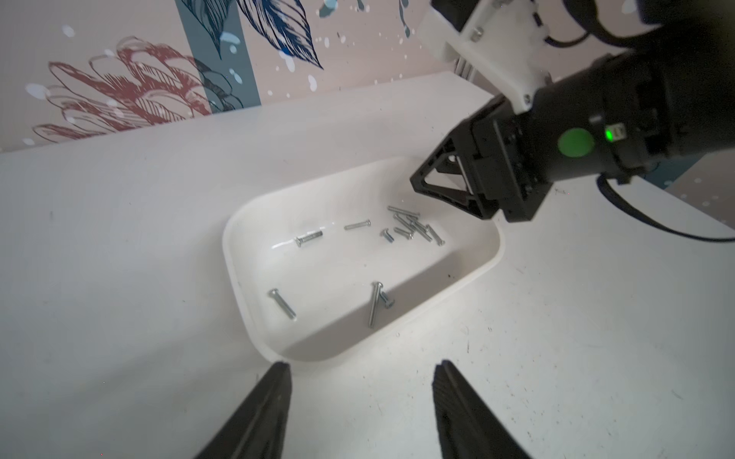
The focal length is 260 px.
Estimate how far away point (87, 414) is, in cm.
18.9
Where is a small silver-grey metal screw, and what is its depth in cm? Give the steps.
Location: (274, 293)
Edge pixels: (271, 290), (296, 317)
Apparent span = sqrt((296 - 271)^2 + (317 - 290)^2) = 37 px
True span: about 3.7 cm
Depth = focal length * true span / apparent span = 260 * 3.7 / 37 = 26.0 cm
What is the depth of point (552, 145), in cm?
14.2
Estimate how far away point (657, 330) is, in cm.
28.2
